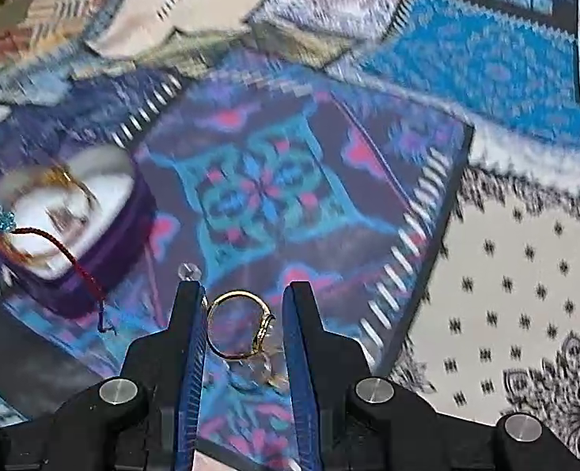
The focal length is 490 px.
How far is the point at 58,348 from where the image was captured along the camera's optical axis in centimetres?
22.1

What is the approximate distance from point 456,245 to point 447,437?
0.185 m

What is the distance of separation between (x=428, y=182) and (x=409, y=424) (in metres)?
0.214

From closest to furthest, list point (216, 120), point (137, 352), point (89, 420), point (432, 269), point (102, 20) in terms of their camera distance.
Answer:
1. point (89, 420)
2. point (137, 352)
3. point (432, 269)
4. point (216, 120)
5. point (102, 20)

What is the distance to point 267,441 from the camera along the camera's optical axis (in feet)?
0.658

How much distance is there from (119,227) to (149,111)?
0.395 ft

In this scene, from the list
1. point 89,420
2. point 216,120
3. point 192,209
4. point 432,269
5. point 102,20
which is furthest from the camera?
point 102,20

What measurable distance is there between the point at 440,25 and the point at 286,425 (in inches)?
18.93

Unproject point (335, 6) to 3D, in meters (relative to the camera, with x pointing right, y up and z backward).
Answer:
(0.059, 0.270, -0.535)

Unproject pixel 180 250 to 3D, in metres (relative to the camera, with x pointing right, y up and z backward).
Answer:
(-0.059, -0.008, -0.263)

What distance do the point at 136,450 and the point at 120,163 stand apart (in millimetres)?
218

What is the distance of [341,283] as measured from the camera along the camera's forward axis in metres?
0.244

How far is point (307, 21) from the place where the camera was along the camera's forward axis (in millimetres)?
509

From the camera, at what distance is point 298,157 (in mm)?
280

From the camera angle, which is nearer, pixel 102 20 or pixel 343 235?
pixel 343 235

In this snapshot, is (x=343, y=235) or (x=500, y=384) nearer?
(x=500, y=384)

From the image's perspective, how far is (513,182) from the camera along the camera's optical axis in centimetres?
26.6

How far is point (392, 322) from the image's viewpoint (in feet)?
0.773

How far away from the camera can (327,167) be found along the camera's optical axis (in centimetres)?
27.4

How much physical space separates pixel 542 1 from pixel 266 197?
498 mm

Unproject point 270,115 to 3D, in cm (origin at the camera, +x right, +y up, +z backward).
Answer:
(-1.2, 7.6, -30.6)

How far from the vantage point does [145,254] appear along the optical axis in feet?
0.859

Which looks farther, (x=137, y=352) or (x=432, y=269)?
(x=432, y=269)
